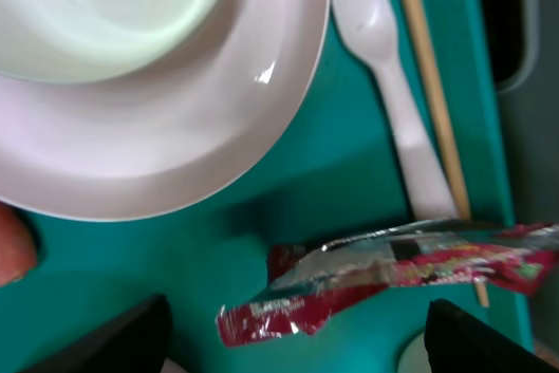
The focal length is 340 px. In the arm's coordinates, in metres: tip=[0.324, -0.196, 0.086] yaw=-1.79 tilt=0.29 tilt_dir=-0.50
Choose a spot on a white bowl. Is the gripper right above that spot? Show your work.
White bowl: at (51, 41)
Where the gripper would land: (284, 230)
Offset right in the image ≈ -0.099 m
Offset up in the image ≈ 0.087 m
Image right, in the arm's axes = (cos(yaw), sin(yaw)) = (cos(-1.79), sin(-1.79)) = (-0.217, -0.976)
Image up, in the arm's axes = (-sin(yaw), cos(yaw)) = (0.976, -0.217)
Move = offset right × image right + offset up × image up = -0.099 × (-0.217, -0.976) + 0.087 × (0.976, -0.217) = (0.106, 0.078) m
New position = tip + move = (0.324, -0.196) + (0.106, 0.078) = (0.430, -0.118) m
Length of the move = √(0.106² + 0.078²) = 0.132 m
Lined up (within 0.02 m)? 0.132 ≥ 0.02, so no
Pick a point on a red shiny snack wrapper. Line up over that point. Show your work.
Red shiny snack wrapper: at (325, 276)
Where the gripper would land: (284, 230)
Offset right in the image ≈ 0.013 m
Offset up in the image ≈ -0.005 m
Image right, in the arm's axes = (cos(yaw), sin(yaw)) = (cos(-1.79), sin(-1.79)) = (-0.217, -0.976)
Image up, in the arm's axes = (-sin(yaw), cos(yaw)) = (0.976, -0.217)
Move = offset right × image right + offset up × image up = 0.013 × (-0.217, -0.976) + (-0.005) × (0.976, -0.217) = (-0.008, -0.012) m
New position = tip + move = (0.324, -0.196) + (-0.008, -0.012) = (0.316, -0.208) m
Length of the move = √((-0.008)² + (-0.012)²) = 0.014 m
Lined up before the move (within 0.02 m)? 0.014 < 0.02, so yes
